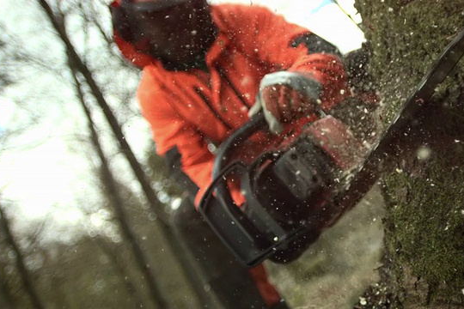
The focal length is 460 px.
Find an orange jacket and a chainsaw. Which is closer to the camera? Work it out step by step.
Orange jacket: pixel (223, 81), depth ≈ 126.5 cm
Chainsaw: pixel (307, 173), depth ≈ 107.0 cm
Compare the depths: 107.0 < 126.5
Answer: chainsaw
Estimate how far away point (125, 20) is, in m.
1.143
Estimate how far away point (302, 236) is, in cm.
117.3
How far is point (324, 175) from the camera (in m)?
1.074
